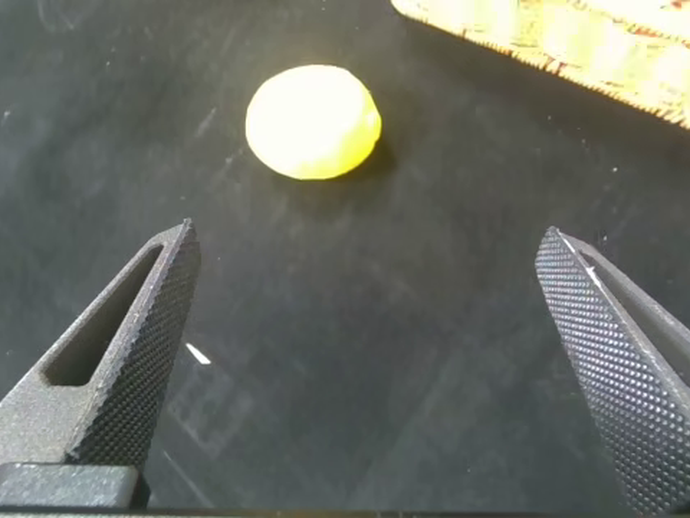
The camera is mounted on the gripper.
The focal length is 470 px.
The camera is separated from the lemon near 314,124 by 26.5 cm.
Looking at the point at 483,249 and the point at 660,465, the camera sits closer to the point at 660,465.
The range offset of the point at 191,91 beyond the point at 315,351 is 7.0 cm.
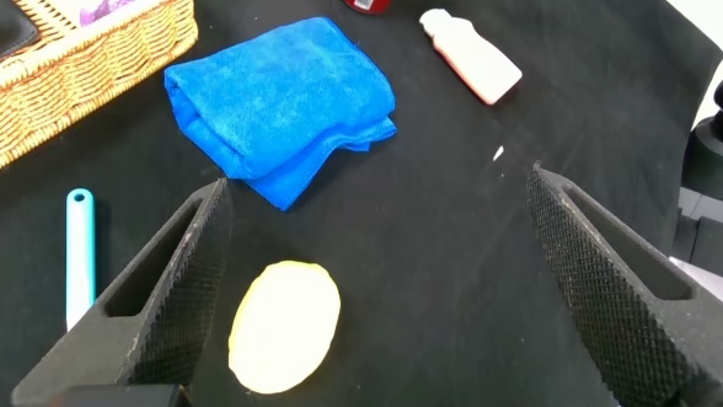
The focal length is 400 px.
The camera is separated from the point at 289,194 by 29.0 cm.
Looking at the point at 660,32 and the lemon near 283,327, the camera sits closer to the lemon near 283,327.
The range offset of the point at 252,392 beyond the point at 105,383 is 18.3 cm.
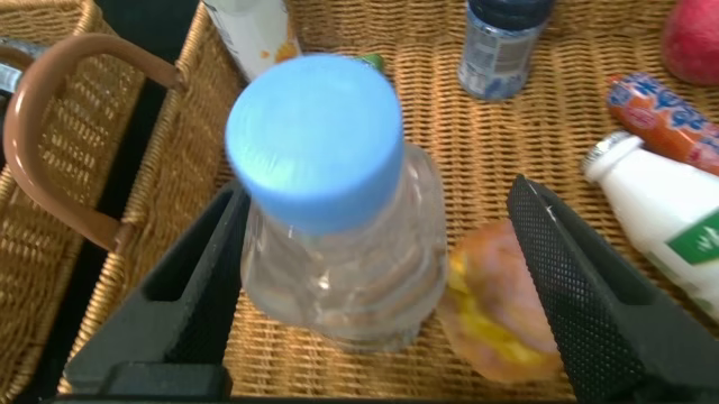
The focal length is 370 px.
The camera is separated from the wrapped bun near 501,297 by 16.5 cm.
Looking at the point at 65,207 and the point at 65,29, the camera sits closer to the point at 65,207.
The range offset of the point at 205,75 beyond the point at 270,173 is 19.7 cm.
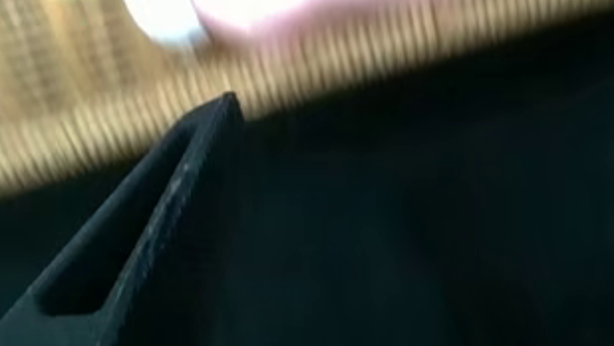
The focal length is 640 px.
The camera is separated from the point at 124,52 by 23.8 cm.
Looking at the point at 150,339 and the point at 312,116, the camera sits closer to the point at 150,339.
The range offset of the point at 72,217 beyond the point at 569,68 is 3.7 cm.
